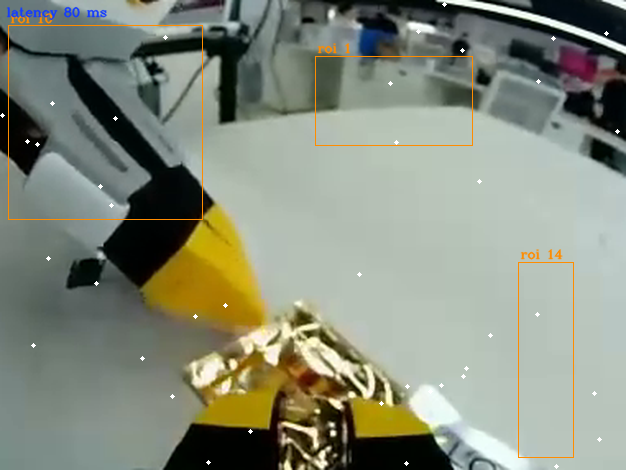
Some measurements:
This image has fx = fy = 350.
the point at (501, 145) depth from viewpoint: 53.5 centimetres
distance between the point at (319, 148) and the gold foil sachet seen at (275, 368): 28.8 centimetres
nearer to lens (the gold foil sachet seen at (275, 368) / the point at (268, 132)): the gold foil sachet seen at (275, 368)
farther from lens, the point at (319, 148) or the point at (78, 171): the point at (319, 148)
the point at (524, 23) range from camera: 307.1 centimetres
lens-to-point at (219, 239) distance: 12.2 centimetres
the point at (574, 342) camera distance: 15.3 centimetres
